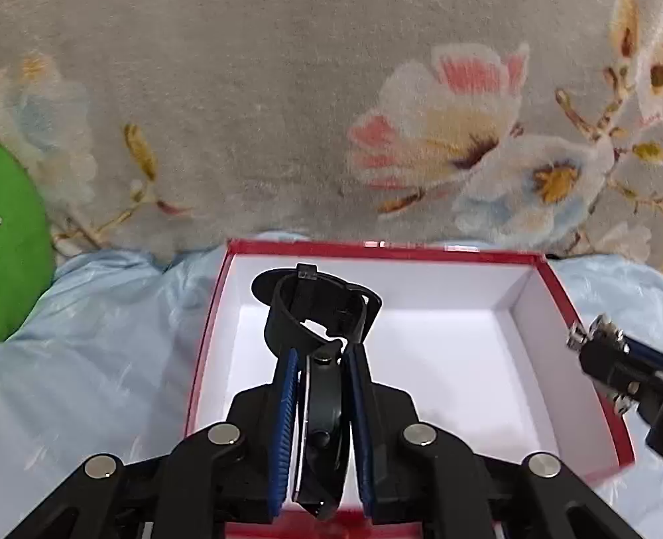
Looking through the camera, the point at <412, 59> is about 328 mm away.
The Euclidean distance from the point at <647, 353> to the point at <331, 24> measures 330 mm.
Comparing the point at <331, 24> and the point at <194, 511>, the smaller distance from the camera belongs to the point at <194, 511>.
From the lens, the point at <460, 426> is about 341 mm away.
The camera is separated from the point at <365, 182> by 434 mm.
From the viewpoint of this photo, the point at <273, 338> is 139 mm away.
